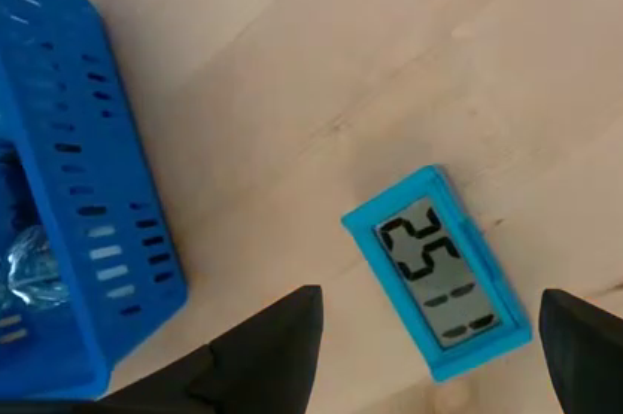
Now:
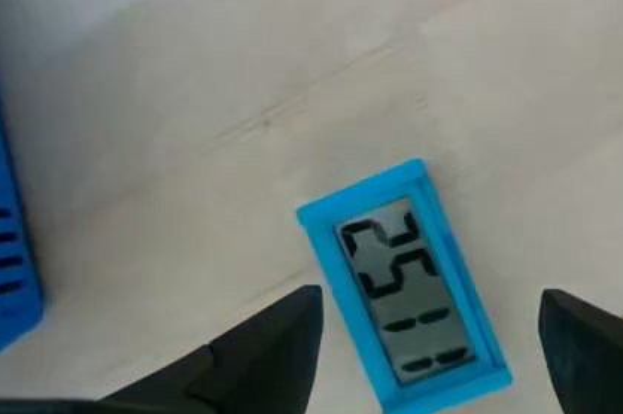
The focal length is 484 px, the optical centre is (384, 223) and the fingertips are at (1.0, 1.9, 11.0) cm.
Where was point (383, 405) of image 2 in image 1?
[430, 366]
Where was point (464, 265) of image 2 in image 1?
[484, 245]
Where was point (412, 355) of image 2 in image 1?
[449, 324]
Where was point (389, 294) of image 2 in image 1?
[424, 276]
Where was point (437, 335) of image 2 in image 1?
[467, 306]
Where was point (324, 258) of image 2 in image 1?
[367, 253]
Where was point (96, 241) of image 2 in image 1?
[218, 237]
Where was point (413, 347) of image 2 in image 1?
[449, 318]
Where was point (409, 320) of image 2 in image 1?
[443, 296]
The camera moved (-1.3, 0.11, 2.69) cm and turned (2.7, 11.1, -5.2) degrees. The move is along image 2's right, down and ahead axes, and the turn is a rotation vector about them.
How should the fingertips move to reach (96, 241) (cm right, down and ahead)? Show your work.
In image 1: (218, 237)
Lens distortion: small
Corrected for the turn = (218, 237) rotated by (-2.7, -11.1, 5.2) degrees = (102, 241)
Disparity in x = 102 - 96 = 6 px, too small to triangulate
Estimated depth ~ 14.7 cm
Right of the camera = (x - centre x) * depth / focal length = (96 - 384) * 14.7 / 484 = -8.7 cm
Down from the camera = (y - centre y) * depth / focal length = (241 - 223) * 14.7 / 484 = 0.5 cm
From the fingertips = (right, down, depth) - fingertips = (-8.7, 0.5, 14.7) - (1.0, 1.9, 11.0) = (-9.7, -1.4, 3.7) cm
Between the fingers? no
